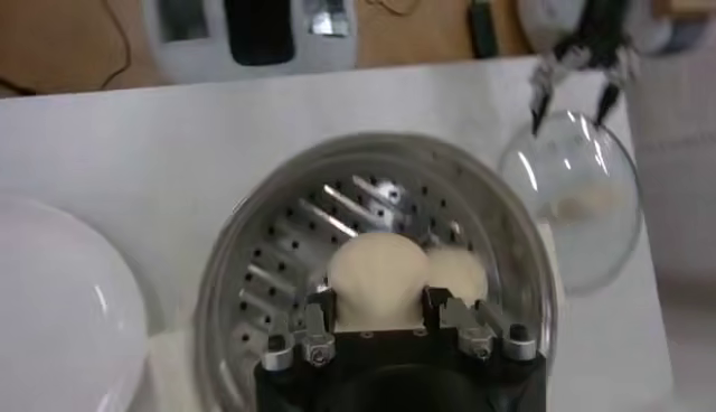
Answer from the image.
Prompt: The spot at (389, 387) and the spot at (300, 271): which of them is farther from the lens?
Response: spot at (300, 271)

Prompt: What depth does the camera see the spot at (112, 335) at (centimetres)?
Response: 41.6

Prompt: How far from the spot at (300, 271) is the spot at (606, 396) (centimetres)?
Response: 57.1

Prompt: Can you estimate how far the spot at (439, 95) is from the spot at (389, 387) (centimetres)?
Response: 48.8

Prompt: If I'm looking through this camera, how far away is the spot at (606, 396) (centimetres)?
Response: 59.0

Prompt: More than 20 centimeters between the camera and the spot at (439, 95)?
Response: yep

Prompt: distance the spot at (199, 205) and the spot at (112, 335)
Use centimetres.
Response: 17.5

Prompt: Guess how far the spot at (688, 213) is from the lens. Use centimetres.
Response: 79.5

